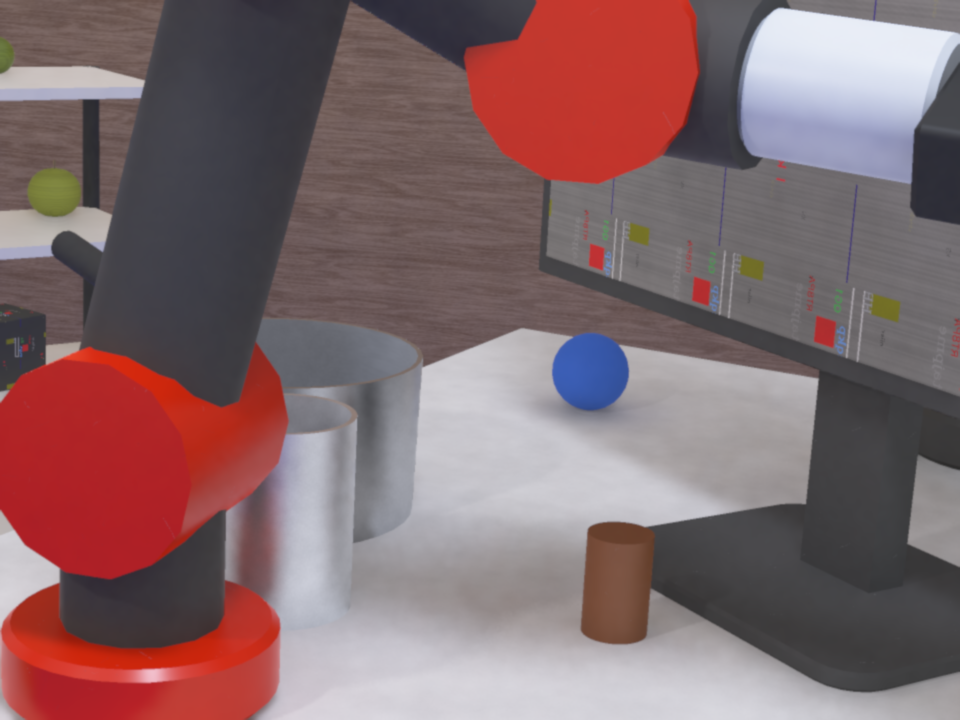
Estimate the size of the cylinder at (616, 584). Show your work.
Actual size ≈ 6.1 cm
Opposite edges: (612, 643), (621, 522)
Size in the image = √((621 - 612)² + (643 - 522)²) = 121 px
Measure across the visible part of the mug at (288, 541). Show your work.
Actual size ≈ 12.6 cm
Opposite edges: (285, 630), (294, 394)
Size in the image = √((294 - 285)² + (630 - 394)²) = 236 px
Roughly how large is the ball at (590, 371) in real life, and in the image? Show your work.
Actual size ≈ 5.5 cm
Opposite edges: (590, 333), (590, 409)
Size in the image = 409 - 333 = 76 px
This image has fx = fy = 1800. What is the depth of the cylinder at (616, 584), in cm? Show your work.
Depth = focal length · actual size / size in the image = 1800 · 6.1 / 121 = 90.7 cm
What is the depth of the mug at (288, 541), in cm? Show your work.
Depth = focal length · actual size / size in the image = 1800 · 12.6 / 236 = 96.1 cm
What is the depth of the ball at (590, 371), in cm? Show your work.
Depth = focal length · actual size / size in the image = 1800 · 5.5 / 76 = 130.3 cm
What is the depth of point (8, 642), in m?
0.791
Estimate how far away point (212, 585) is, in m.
0.802
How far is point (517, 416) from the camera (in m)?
1.300
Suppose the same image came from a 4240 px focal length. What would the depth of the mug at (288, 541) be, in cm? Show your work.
Depth = focal length · actual size / size in the image = 4240 · 12.6 / 236 = 226.4 cm
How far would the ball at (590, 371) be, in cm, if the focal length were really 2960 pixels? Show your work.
Depth = focal length · actual size / size in the image = 2960 · 5.5 / 76 = 214.2 cm
